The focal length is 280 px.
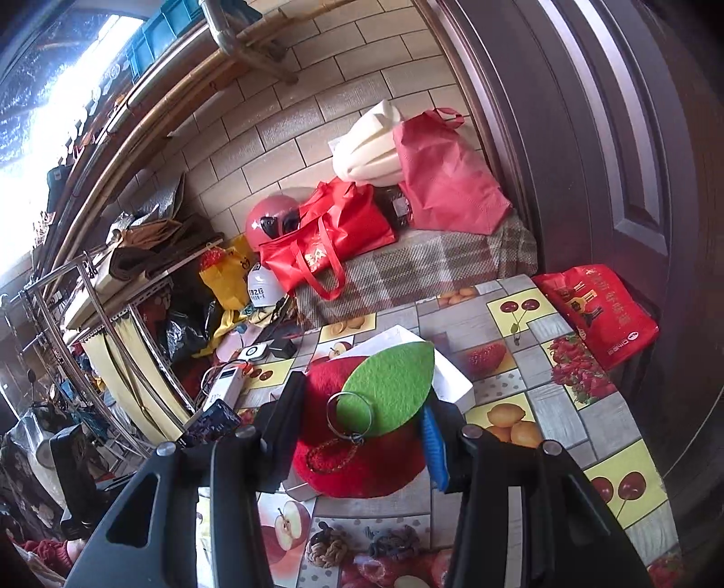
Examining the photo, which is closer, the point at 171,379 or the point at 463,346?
the point at 463,346

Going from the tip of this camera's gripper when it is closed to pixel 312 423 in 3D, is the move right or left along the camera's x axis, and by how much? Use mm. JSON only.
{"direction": "left", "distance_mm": 19}

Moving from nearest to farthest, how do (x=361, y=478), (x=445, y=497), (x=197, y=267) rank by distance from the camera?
(x=361, y=478) → (x=445, y=497) → (x=197, y=267)

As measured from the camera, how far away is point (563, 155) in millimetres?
503

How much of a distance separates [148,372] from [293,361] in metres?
0.950

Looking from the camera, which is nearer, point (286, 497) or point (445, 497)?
point (445, 497)

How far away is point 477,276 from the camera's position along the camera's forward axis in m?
0.705

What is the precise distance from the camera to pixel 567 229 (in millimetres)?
594

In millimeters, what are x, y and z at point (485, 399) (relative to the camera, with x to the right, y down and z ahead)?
(191, 141, 378)

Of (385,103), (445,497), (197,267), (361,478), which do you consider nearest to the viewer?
(361,478)

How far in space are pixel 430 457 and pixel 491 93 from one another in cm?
85.6

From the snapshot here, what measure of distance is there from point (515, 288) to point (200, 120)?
142.1 cm

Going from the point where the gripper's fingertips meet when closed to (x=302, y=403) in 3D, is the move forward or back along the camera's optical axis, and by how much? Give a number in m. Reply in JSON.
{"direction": "back", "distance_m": 0.032}

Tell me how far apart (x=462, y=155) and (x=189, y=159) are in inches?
47.34

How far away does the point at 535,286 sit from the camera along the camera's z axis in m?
0.540

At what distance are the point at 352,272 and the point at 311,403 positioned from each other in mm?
729

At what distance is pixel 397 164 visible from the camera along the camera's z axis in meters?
0.735

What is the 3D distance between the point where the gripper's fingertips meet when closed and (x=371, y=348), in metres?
0.448

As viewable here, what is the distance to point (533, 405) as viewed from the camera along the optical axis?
323 millimetres

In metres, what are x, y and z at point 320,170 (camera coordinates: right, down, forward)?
(-0.153, -0.535, 1.002)

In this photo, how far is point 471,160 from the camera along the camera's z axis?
614 mm

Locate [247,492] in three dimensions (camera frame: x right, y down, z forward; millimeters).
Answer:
(-26, 44, 51)

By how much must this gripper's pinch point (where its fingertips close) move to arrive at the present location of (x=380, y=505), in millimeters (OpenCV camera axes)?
(27, 221, 163)

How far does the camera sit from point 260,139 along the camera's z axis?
3.150ft

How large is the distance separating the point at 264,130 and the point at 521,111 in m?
0.953

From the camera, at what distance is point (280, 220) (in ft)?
2.962

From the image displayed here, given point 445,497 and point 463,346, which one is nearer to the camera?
point 445,497
